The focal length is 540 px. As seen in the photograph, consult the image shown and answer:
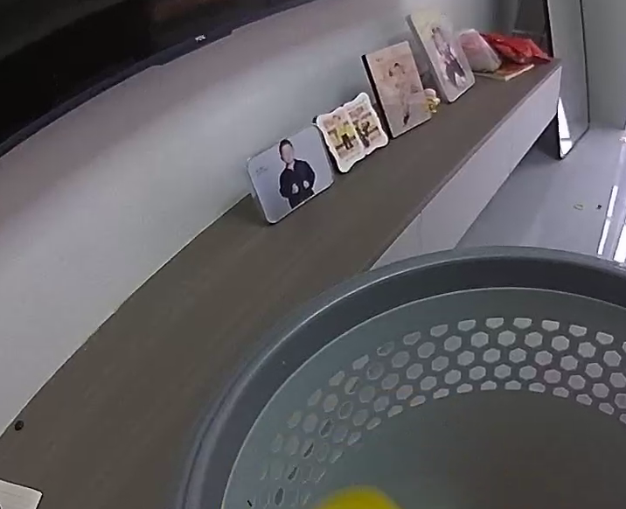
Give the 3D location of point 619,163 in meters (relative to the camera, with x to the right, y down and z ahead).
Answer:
(1.118, -0.404, 1.780)

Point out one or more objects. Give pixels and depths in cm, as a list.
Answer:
- grey perforated trash basket (519,294): 24.8 cm
- low TV bench (196,329): 72.8 cm

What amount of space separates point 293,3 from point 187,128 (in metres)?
0.262

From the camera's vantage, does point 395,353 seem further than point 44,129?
No

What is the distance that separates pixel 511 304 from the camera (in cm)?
25.1

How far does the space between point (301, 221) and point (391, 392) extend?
2.124ft

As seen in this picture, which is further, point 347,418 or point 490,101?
point 490,101

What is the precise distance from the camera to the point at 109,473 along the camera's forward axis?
1.838 feet

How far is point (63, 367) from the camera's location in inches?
28.21

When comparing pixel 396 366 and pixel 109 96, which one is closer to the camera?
pixel 396 366

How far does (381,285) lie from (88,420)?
54.1 cm

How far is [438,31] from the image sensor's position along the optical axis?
1.272 metres

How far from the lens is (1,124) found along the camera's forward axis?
50.2 cm

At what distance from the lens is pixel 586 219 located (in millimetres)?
1504

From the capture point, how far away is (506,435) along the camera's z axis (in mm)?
289

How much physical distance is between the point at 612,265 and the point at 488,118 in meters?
1.048

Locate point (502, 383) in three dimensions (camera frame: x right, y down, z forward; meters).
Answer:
(0.104, 0.069, 0.276)

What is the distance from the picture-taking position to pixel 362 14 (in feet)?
3.662
